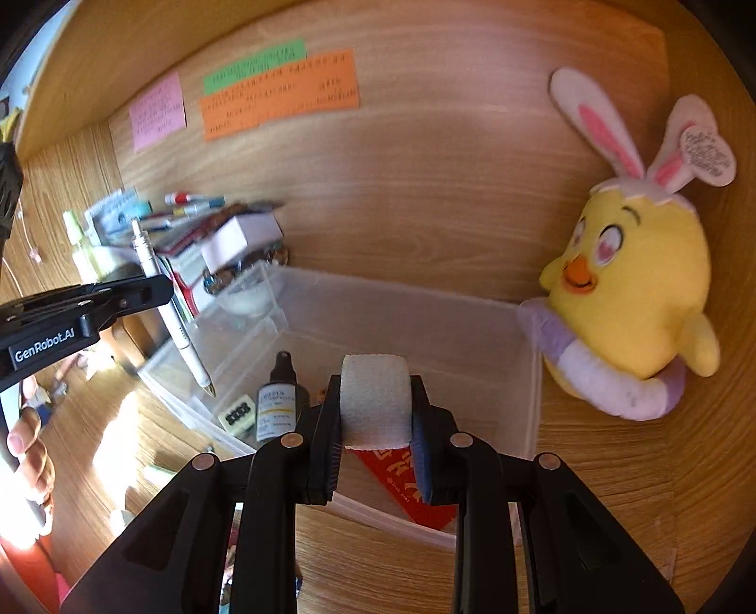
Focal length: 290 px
Is the yellow bunny-eared chick plush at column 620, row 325 to the left or right of the white bandage roll in the image?
A: right B: left
Answer:
A: right
Robot gripper fingers open to 5 centimetres: is the white bandage roll too wide to fit between them?
A: Yes B: No
Answer:
B: No
